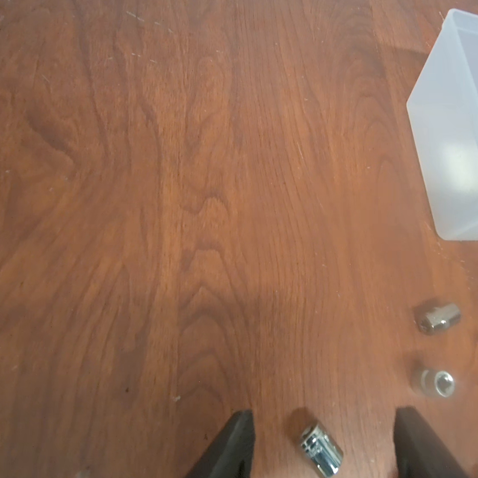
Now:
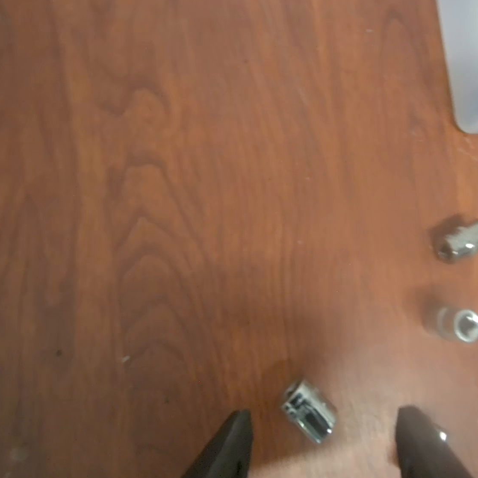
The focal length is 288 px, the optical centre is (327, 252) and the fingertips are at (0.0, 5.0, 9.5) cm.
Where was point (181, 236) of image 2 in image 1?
[230, 303]
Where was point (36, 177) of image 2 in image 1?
[132, 253]
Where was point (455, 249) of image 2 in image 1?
[433, 324]
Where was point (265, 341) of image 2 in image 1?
[286, 390]
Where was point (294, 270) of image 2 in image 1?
[311, 333]
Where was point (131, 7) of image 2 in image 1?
[211, 146]
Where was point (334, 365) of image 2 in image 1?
[340, 415]
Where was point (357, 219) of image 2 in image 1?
[359, 297]
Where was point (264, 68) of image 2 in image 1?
[296, 188]
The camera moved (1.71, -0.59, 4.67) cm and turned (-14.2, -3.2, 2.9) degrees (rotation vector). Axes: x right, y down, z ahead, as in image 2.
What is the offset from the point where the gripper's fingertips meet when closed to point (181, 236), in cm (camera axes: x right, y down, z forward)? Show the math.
In image 1: (230, 303)
Lens distortion: small
With the camera's turn undone = (230, 303) rotated by (14.2, 3.2, -2.9) degrees = (250, 235)
Shift in x = 250 − 181 = 69 px
Pixels from centre = 250 − 327 = -77 px
Depth = (focal length × move right − pixels from centre × move ahead) ÷ shift = (288 × 1.71 − (-77) × 4.67) ÷ 69 = (492.48 − (-359.59)) ÷ 69 = 852.07 ÷ 69 = 12.3 cm
Right of the camera = (x − centre x) × depth ÷ focal length = (181 − 327) × 12.3 ÷ 288 = -6.2 cm
Down from the camera = (y − centre y) × depth ÷ focal length = (236 − 252) × 12.3 ÷ 288 = -0.7 cm
Offset = (right, down, depth) − fingertips = (-6.2, -0.7, 12.3) − (0.0, 5.0, 9.5) = (-6.2, -5.7, 2.8) cm
Between the fingers? no
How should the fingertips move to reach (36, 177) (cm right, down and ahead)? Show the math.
In image 1: (132, 253)
Lens distortion: small
With the camera's turn undone = (132, 253) rotated by (14.2, 3.2, -2.9) degrees = (149, 191)
Shift in x = 149 − 36 = 113 px
Pixels from centre = 149 − 327 = -178 px
Depth = (focal length × move right − pixels from centre × move ahead) ÷ shift = (288 × 1.71 − (-178) × 4.67) ÷ 113 = (492.48 − (-831.26)) ÷ 113 = 1323.74 ÷ 113 = 11.7 cm
Right of the camera = (x − centre x) × depth ÷ focal length = (36 − 327) × 11.7 ÷ 288 = -11.8 cm
Down from the camera = (y − centre y) × depth ÷ focal length = (177 − 252) × 11.7 ÷ 288 = -3.0 cm
Offset = (right, down, depth) − fingertips = (-11.8, -3.0, 11.7) − (0.0, 5.0, 9.5) = (-11.8, -8.0, 2.2) cm
Between the fingers? no
